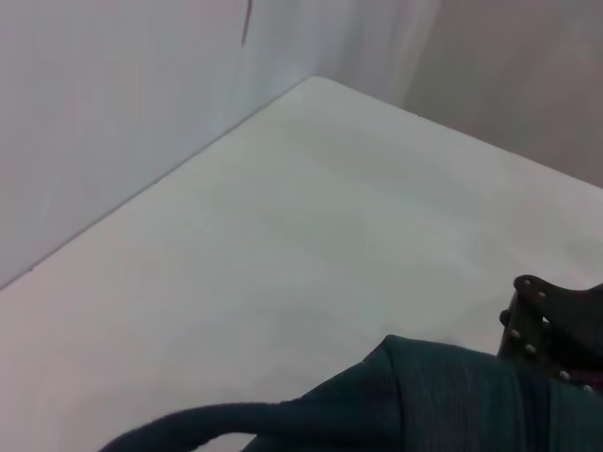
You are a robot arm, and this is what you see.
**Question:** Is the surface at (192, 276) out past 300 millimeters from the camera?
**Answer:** yes

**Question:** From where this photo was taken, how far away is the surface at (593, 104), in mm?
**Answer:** 1336 millimeters

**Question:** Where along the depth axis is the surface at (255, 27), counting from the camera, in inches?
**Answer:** 21.9 inches

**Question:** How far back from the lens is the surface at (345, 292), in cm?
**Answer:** 47.4 centimeters

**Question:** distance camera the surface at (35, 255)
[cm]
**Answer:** 40.9 centimeters

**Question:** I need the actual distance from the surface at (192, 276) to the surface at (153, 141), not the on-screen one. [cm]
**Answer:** 12.2 centimeters

